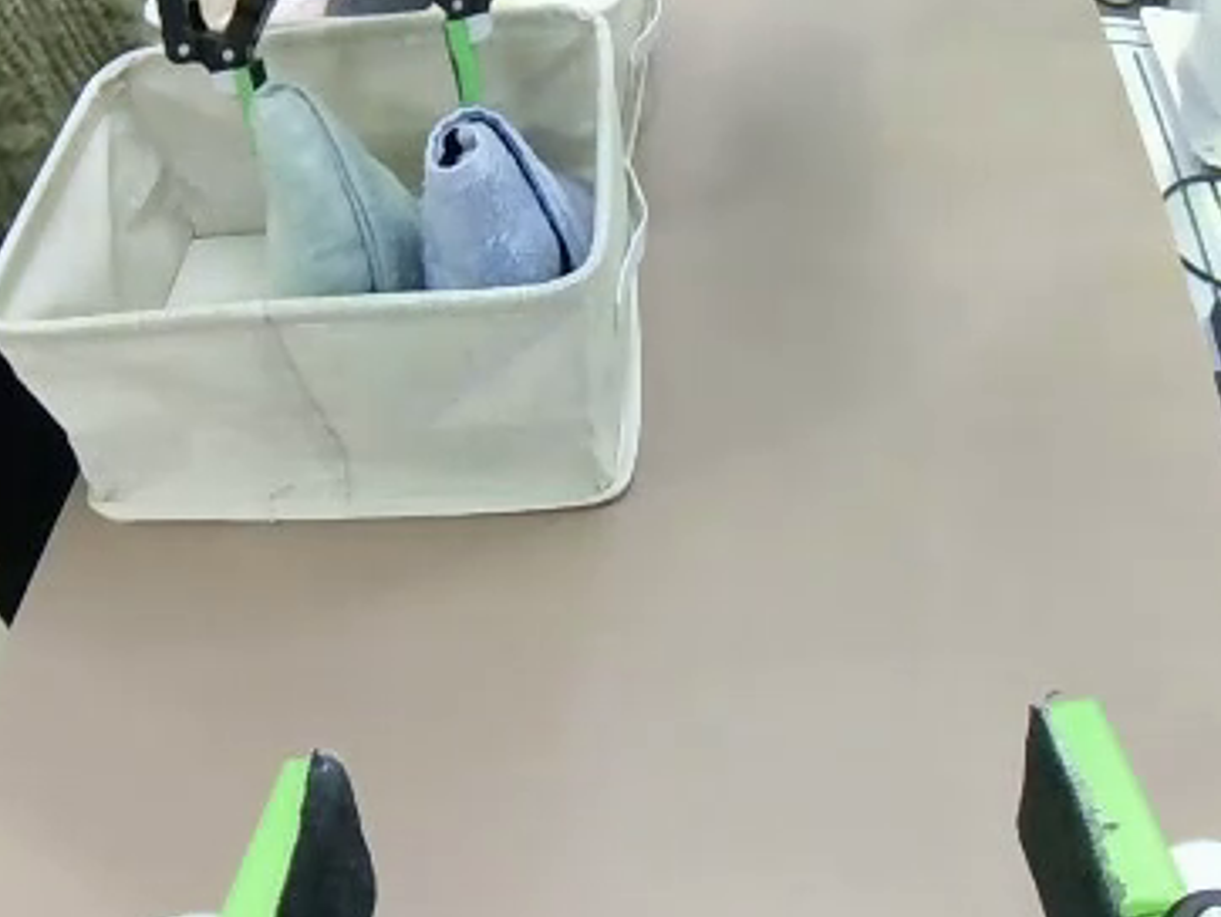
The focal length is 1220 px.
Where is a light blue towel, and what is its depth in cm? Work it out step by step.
Location: (510, 220)
Opposite edges: (507, 123), (507, 284)
Apparent size = 284 - 123 = 161 px
Real size ~ 6.6 cm
Distance = focal length * real size / apparent size = 1220 * 6.6 / 161 = 50.0 cm
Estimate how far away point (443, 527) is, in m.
0.58
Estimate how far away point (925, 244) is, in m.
0.67
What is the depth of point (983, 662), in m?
0.51
